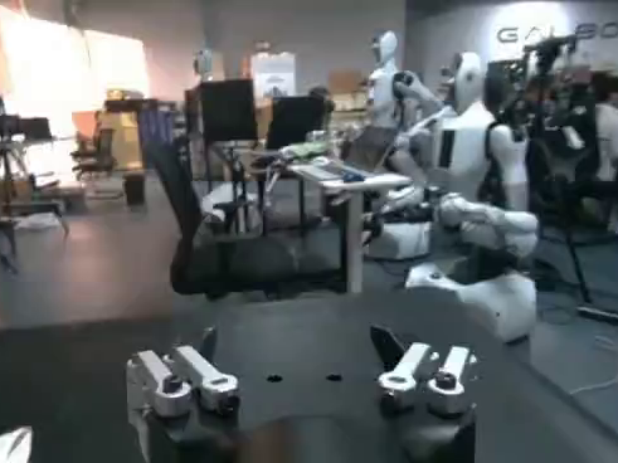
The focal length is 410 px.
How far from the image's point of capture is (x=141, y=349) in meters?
0.569

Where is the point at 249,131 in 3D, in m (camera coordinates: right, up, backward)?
(-0.371, 0.618, -2.534)

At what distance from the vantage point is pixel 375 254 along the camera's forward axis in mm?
3081

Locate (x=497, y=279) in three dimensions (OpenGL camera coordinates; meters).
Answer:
(0.871, -0.226, -1.969)

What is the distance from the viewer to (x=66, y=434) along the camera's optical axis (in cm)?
41.5

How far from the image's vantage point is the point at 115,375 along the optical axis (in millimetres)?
515

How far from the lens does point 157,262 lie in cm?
322.1

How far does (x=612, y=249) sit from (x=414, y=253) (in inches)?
55.69

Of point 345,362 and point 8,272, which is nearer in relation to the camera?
point 345,362

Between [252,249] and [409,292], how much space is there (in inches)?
45.90

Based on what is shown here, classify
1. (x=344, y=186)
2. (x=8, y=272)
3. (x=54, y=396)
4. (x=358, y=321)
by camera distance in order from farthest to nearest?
(x=8, y=272)
(x=344, y=186)
(x=358, y=321)
(x=54, y=396)

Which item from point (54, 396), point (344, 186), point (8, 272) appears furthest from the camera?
point (8, 272)

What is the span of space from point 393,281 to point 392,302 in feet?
6.866

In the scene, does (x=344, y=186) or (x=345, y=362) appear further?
(x=344, y=186)

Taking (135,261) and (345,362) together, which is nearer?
(345,362)

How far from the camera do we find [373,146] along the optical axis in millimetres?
2110

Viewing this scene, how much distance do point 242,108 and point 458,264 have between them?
154.2cm

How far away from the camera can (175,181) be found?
173.1 centimetres

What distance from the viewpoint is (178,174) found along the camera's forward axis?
180.6 centimetres

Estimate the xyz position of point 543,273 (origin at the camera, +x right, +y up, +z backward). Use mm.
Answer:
(1401, -254, -2567)

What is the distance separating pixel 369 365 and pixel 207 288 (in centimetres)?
130.8

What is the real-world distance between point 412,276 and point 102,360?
1803mm

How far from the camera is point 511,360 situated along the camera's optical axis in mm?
541
